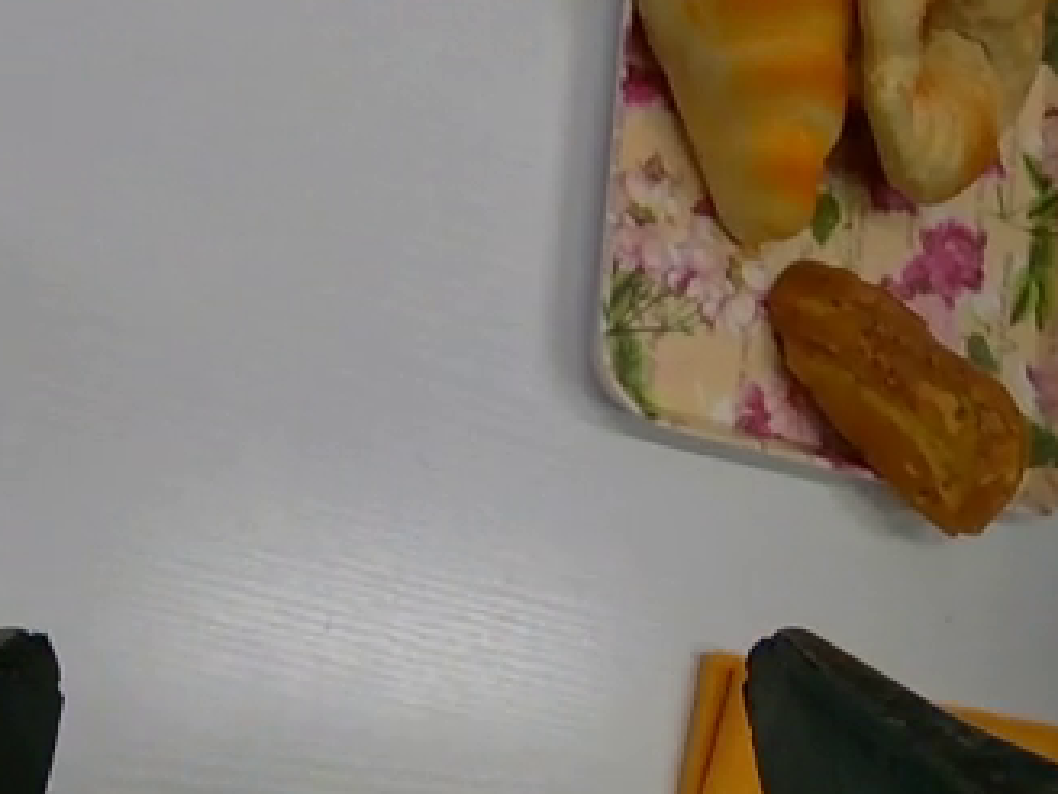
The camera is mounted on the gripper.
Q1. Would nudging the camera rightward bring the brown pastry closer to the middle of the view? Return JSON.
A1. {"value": "yes"}

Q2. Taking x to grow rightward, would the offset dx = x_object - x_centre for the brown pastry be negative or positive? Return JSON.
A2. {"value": "positive"}

